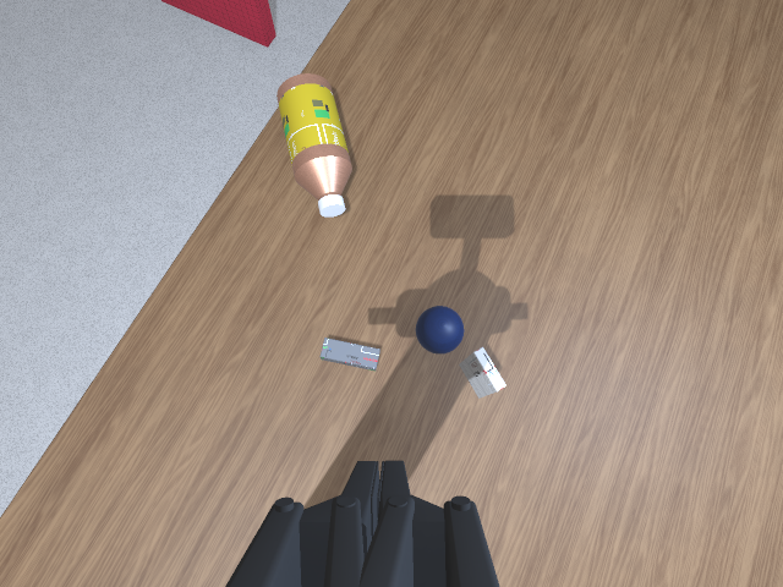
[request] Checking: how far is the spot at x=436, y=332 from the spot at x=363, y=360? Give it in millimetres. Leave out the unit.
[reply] 86
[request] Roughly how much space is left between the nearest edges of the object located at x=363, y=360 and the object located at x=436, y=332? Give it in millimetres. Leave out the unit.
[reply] 42
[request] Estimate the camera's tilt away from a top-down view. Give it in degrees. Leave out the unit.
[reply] 17
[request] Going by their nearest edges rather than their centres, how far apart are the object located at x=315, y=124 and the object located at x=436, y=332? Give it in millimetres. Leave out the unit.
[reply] 152
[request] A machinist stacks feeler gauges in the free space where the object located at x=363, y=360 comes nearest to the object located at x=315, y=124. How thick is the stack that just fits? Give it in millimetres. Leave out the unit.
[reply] 144
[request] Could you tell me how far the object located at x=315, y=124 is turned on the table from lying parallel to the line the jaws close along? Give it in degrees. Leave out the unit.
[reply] 76
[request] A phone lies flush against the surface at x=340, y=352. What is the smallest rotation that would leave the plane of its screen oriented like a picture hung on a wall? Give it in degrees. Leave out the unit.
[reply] 89
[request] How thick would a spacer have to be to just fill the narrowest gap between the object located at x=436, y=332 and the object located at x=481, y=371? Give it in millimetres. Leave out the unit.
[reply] 15
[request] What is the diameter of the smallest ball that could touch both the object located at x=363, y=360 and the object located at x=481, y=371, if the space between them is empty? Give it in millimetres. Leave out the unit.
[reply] 91
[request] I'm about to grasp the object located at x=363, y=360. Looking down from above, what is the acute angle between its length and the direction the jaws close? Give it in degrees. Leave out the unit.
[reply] 12
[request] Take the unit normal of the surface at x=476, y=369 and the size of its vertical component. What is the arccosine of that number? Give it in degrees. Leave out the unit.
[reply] 89
